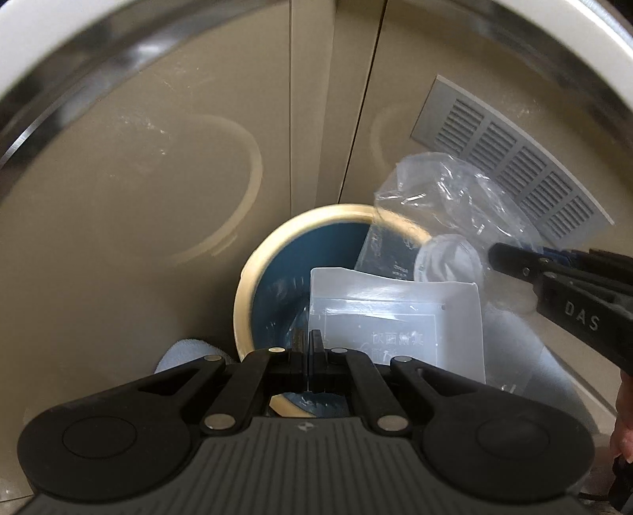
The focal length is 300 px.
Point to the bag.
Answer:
(435, 197)

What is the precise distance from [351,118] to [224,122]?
0.522 feet

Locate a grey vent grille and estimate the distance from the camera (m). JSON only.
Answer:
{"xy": [514, 166], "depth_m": 0.212}

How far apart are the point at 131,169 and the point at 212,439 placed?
178 millimetres

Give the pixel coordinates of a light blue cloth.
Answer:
[185, 352]

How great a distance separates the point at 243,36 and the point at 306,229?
204mm

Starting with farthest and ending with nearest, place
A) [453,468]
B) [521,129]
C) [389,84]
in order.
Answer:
[389,84]
[521,129]
[453,468]

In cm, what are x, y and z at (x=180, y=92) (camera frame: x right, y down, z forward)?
(-8.3, -11.4, 15.7)

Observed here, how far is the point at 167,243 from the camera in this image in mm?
239

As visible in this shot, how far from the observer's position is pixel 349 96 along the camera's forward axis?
28.4 centimetres

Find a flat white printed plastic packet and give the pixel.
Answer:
(395, 312)

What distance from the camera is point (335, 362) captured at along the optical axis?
0.108m

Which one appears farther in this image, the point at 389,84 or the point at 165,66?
the point at 389,84

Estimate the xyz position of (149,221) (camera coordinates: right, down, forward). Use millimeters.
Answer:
(-122, -35, 206)

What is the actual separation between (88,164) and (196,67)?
9.3 cm

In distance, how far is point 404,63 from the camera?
0.697 feet

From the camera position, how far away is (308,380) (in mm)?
104

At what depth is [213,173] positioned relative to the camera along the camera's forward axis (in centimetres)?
24.1

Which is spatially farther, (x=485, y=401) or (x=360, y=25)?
(x=360, y=25)

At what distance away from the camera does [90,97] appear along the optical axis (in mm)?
106

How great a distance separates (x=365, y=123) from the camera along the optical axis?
0.981 ft
